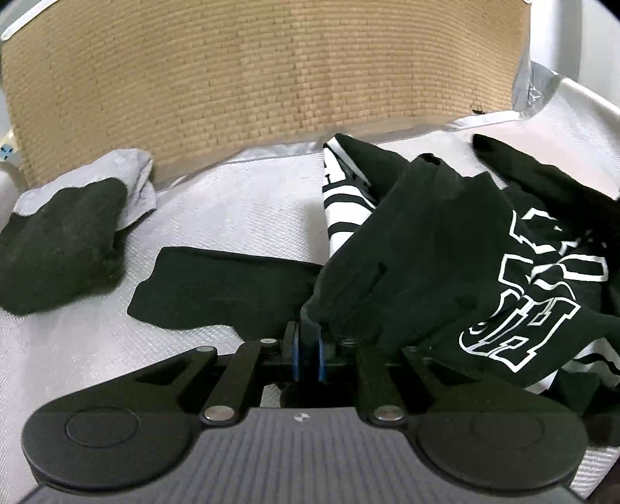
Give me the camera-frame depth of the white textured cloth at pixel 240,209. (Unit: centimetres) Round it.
31 centimetres
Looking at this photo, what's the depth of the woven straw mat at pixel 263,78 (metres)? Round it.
0.35 metres
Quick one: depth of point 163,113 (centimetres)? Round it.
34 centimetres
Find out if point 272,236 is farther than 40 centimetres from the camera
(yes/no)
no
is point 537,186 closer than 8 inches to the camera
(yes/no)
no
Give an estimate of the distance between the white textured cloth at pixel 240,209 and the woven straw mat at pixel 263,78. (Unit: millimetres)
207 millimetres
